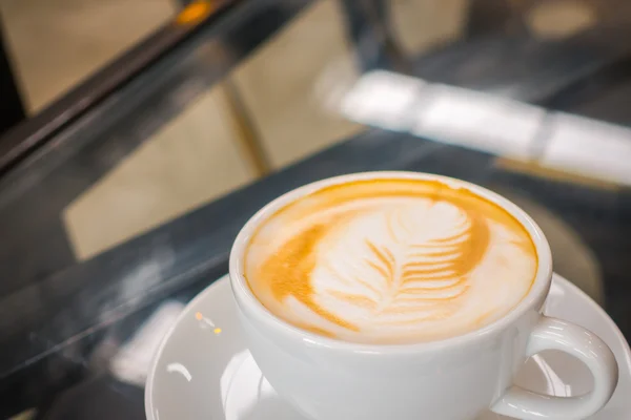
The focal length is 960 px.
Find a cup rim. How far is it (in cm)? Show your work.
Pixel: (389, 348)
Edges: (231, 269), (550, 266)
Apparent size = √((550 - 231)² + (269 - 266)²) = 319 px
True size ≈ 9.5 cm
Distance = focal length × true size / apparent size = 960 × 9.5 / 319 = 28.6 cm
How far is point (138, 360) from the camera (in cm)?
33.9
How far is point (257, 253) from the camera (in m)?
0.310
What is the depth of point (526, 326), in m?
0.278
